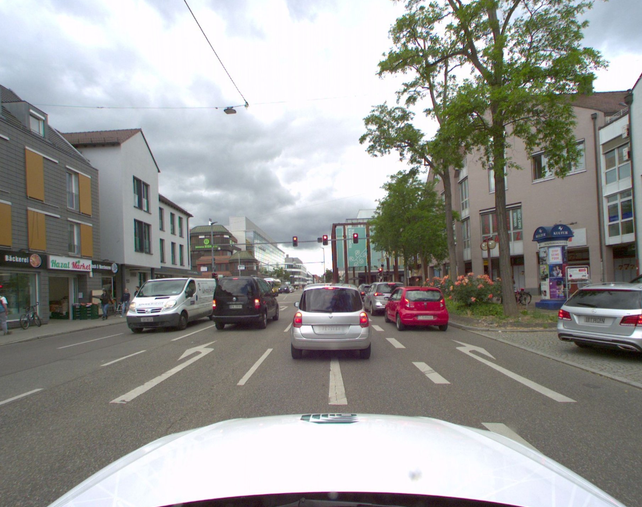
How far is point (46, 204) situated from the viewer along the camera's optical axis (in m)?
17.4

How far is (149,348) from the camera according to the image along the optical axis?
27.4 feet

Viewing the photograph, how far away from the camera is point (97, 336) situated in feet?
39.0

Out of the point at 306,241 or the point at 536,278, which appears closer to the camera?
the point at 536,278

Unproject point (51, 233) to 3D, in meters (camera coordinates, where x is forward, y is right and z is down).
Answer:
(17.44, -13.50, -0.93)

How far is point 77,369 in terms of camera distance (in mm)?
6345

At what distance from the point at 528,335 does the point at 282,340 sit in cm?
690

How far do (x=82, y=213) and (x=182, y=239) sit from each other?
2011 cm

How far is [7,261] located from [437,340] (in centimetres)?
1758

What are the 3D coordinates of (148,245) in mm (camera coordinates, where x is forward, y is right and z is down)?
(27543, -13725, -547)

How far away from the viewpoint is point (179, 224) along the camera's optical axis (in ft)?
131

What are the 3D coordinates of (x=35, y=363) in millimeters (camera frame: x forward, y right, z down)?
(7244, -6114, 2350)

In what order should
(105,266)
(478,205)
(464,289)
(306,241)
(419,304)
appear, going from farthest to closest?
(306,241) > (478,205) > (105,266) > (464,289) > (419,304)

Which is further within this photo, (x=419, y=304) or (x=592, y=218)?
(x=592, y=218)

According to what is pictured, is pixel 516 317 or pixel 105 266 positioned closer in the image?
pixel 516 317

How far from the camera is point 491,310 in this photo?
13.8 metres

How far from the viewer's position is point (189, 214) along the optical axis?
136 ft

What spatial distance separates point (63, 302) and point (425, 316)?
20.1 m

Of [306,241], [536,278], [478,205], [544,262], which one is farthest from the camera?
[306,241]

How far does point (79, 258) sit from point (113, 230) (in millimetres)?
4958

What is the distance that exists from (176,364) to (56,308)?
57.9 feet

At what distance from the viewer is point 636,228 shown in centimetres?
1911

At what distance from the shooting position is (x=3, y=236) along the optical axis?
14.8 metres
